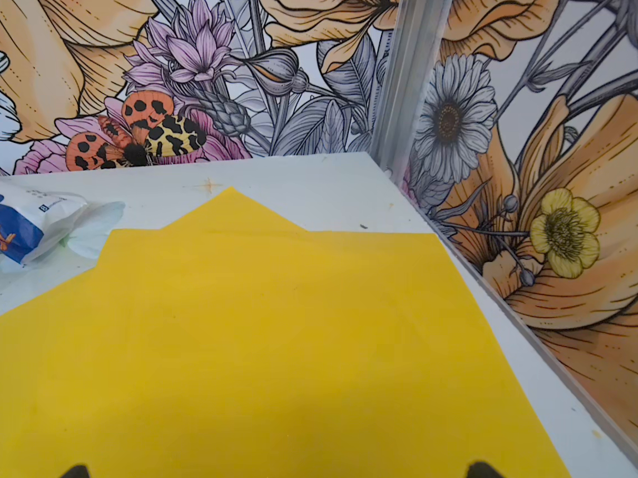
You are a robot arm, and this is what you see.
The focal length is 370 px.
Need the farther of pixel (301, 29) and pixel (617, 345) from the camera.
pixel (301, 29)

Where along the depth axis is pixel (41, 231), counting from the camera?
~272 millimetres

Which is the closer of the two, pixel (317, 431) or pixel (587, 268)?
pixel (317, 431)

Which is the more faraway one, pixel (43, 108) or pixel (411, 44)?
pixel (411, 44)

